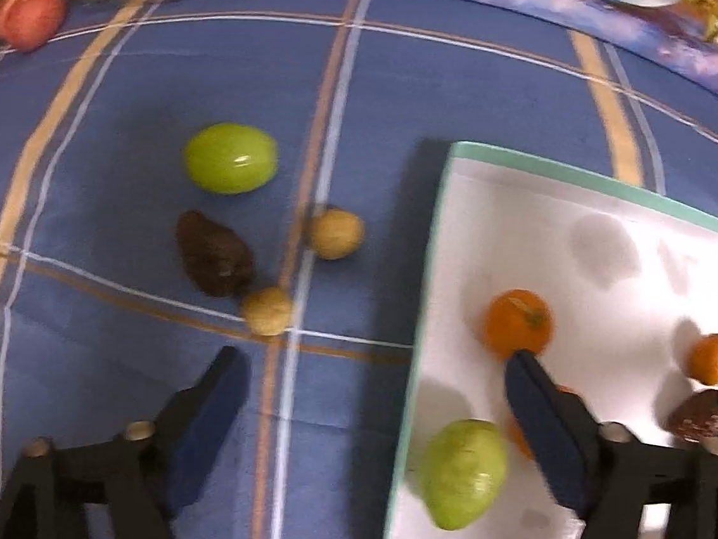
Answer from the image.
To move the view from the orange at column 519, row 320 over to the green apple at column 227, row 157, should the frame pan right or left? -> Left
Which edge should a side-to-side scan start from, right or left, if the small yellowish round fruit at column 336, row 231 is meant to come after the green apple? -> Left
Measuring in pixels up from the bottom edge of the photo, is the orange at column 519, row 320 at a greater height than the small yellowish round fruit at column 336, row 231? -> No
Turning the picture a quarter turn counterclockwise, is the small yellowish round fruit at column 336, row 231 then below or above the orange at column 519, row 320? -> Below
